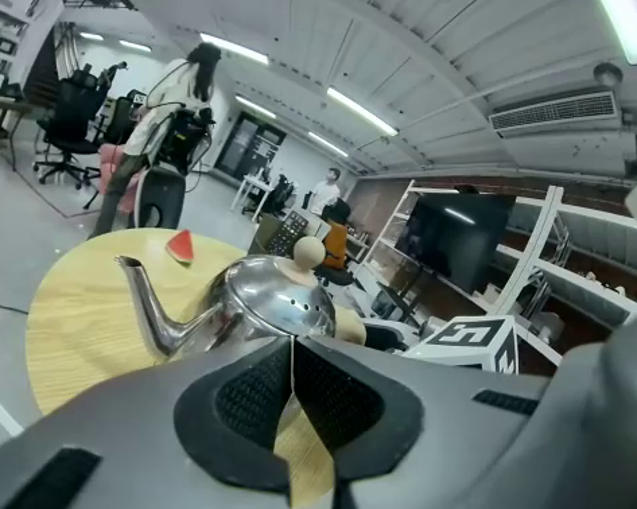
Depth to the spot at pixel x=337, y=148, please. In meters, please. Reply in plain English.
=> The camera is separated from the spot at pixel x=337, y=148 by 4.86 m.
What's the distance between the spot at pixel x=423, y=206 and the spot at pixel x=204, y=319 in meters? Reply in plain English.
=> The spot at pixel x=423, y=206 and the spot at pixel x=204, y=319 sit about 2.35 m from each other.
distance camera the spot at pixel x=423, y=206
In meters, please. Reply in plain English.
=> The camera is separated from the spot at pixel x=423, y=206 by 2.06 m.
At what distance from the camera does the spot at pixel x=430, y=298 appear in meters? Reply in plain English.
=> The depth of the spot at pixel x=430, y=298 is 2.43 m.
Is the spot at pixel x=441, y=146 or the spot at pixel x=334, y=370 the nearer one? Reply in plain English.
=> Of the spot at pixel x=441, y=146 and the spot at pixel x=334, y=370, nearest the camera position is the spot at pixel x=334, y=370.
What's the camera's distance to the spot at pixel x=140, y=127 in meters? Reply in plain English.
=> The spot at pixel x=140, y=127 appears at a camera distance of 0.68 m.
